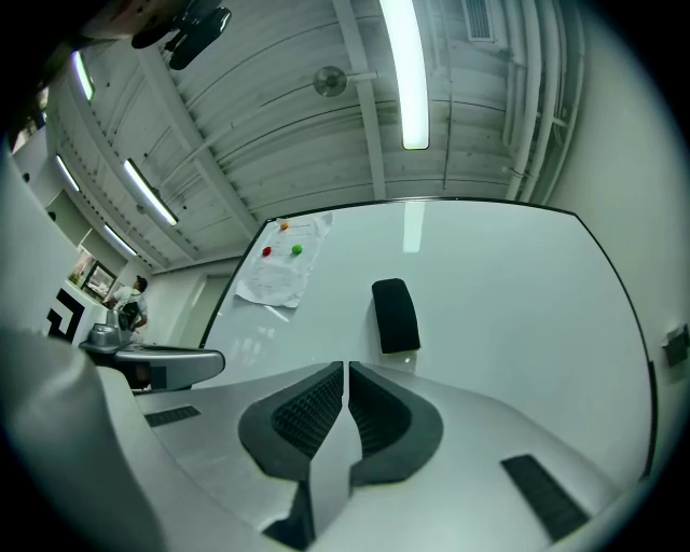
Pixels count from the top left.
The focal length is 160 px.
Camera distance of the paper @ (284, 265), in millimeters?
Somewhere near 378 mm.
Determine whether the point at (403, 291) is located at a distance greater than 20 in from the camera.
no
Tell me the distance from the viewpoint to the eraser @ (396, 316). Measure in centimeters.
It's 21.1 cm away.
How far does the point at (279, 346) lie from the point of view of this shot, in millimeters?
I'd estimate 259 mm.
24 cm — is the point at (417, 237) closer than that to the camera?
no
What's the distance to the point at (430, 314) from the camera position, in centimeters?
It's about 23.5 cm away.
